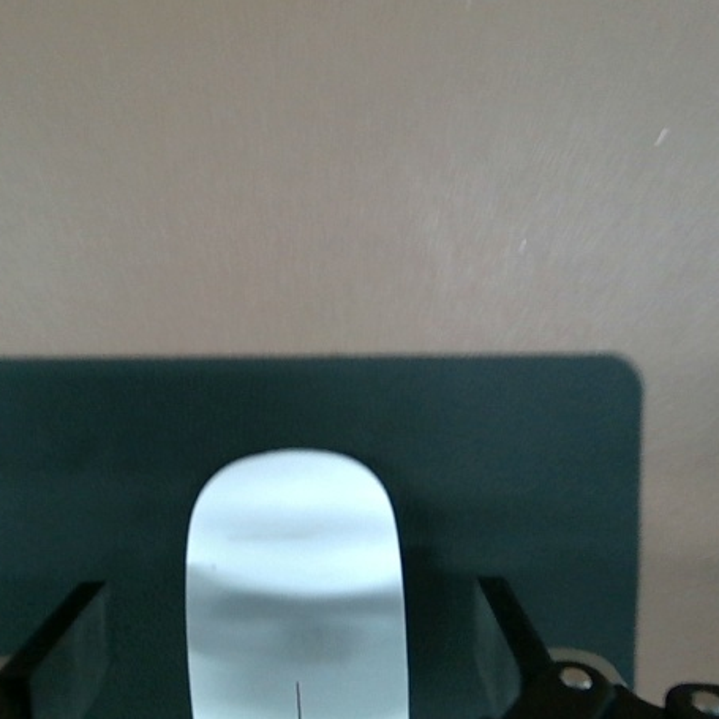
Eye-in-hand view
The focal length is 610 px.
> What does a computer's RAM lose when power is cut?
Its stored data
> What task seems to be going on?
The gripper seems to be lining up to grasp a computer mouse.
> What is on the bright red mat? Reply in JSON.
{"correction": "The mat is dark green-grey, not bright red", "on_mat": "a white computer mouse"}
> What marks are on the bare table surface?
A few small pale flecks
